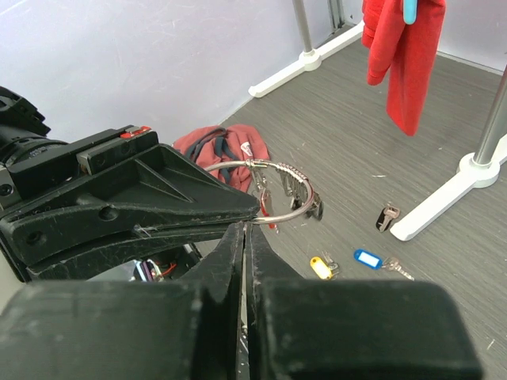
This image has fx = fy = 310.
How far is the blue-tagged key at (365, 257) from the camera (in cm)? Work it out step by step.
True size ≈ 4.6 cm
Edge pixels: (355, 252), (381, 265)
Size in pixels = sqrt((381 - 355)^2 + (265 - 252)^2) = 29 px
Depth = focal length * true size / size in pixels = 310 * 4.6 / 29 = 49.2 cm
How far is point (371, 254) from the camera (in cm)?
52.6
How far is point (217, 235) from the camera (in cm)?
17.7
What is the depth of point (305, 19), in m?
0.730
